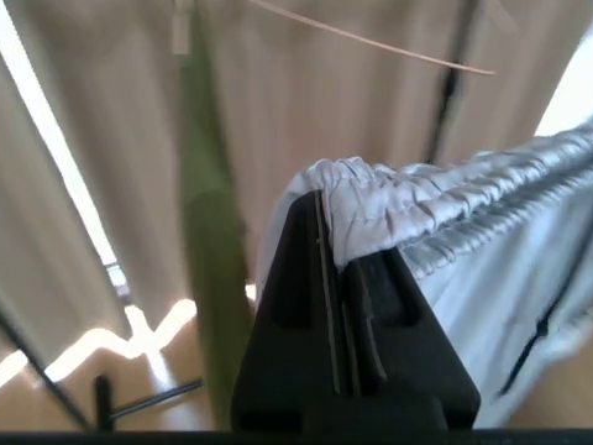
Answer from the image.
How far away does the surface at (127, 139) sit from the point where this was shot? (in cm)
~78 centimetres.
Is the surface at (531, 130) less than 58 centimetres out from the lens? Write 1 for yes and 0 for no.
0
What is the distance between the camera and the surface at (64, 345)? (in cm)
~110 centimetres.
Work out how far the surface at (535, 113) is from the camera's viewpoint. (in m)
~1.19 metres.
